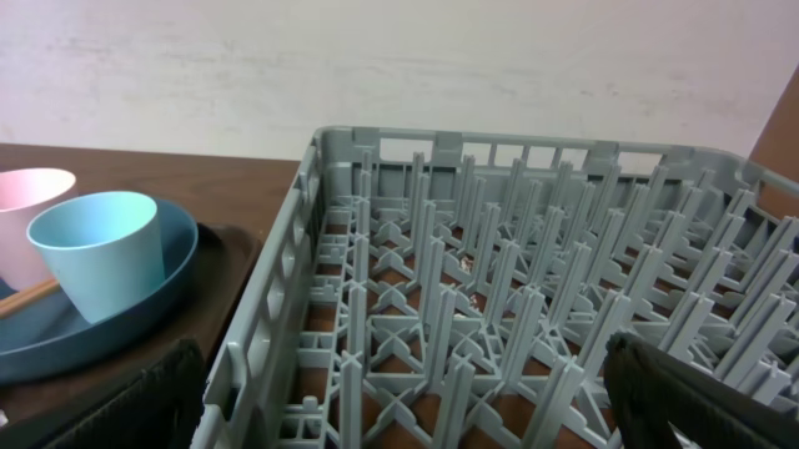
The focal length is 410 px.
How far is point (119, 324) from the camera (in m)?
0.274
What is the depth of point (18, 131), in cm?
59.1
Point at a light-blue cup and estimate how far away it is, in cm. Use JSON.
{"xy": [117, 278], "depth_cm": 27.7}
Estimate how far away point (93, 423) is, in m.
0.062
